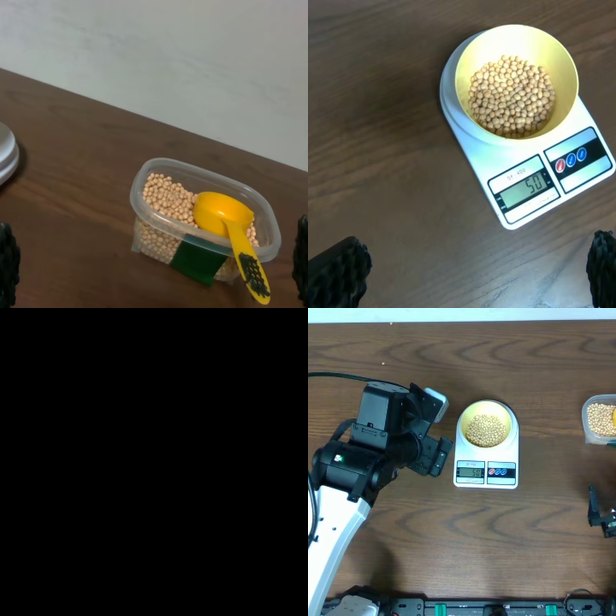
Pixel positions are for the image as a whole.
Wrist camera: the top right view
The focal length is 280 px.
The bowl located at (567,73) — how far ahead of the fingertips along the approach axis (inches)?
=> 8.5
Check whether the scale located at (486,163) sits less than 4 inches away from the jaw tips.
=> no
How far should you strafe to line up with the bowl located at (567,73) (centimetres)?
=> 8.9 to the right
